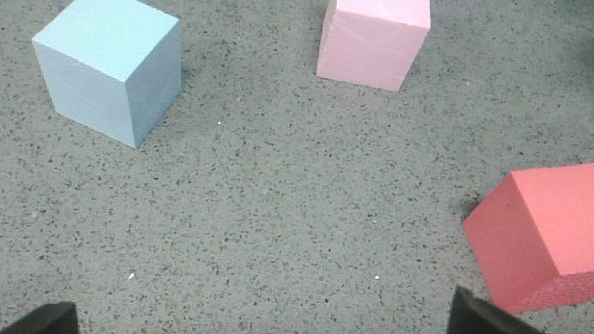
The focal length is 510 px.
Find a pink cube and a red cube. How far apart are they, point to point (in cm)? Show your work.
Pink cube: pixel (375, 35), depth: about 33.9 cm
Red cube: pixel (542, 239), depth: about 26.0 cm
Offset across the image: about 14.7 cm
Depth offset = 33.9 - 26.0 = 7.9 cm
Straight-line distance = sqrt(offset across the image^2 + depth offset^2) = sqrt(14.7^2 + 7.9^2) = 16.7 cm
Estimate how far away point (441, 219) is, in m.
0.33
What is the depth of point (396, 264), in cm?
30.8
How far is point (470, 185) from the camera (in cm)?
34.4
